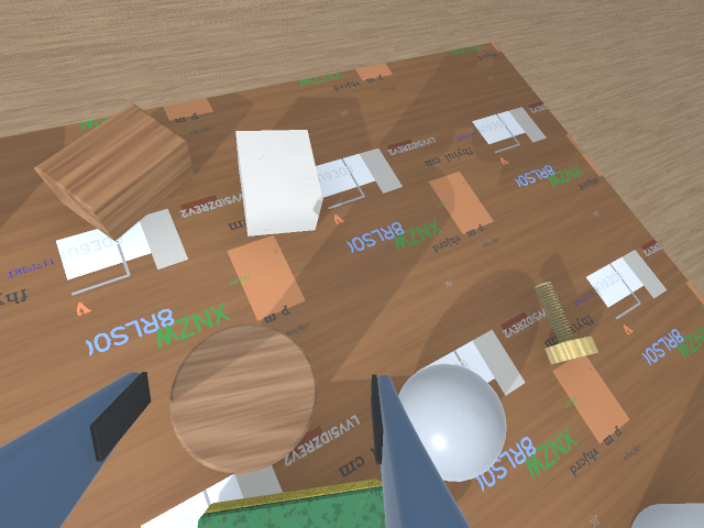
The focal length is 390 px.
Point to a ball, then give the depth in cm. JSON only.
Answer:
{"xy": [455, 419], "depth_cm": 17.8}

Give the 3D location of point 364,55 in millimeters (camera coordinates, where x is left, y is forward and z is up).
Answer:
(-55, 1685, 902)

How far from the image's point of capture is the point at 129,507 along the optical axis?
18.4 centimetres

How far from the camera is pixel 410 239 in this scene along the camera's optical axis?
28.0cm

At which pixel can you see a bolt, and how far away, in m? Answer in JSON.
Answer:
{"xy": [562, 329], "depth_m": 0.256}

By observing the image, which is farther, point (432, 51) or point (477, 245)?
point (432, 51)

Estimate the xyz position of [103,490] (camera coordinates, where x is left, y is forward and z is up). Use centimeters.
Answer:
(11.8, 18.5, -10.7)

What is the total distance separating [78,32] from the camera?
55.51 inches

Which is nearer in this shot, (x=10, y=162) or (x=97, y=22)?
(x=10, y=162)

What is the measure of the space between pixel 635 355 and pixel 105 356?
13.51 inches

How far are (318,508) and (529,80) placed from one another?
213.8cm

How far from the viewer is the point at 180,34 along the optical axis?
151.0 centimetres

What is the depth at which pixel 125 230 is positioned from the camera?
23.6cm

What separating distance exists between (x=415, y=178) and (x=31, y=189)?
0.834 ft

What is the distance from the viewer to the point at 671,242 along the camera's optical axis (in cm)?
161.2

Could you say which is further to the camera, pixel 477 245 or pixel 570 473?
pixel 477 245

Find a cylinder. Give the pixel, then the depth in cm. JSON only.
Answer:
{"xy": [243, 398], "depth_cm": 13.6}

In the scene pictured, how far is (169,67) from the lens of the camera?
1432mm

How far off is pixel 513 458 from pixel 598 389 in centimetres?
8.3

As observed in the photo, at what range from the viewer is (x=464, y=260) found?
0.926 feet

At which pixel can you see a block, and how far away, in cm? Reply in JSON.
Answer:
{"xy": [278, 182], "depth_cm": 23.2}
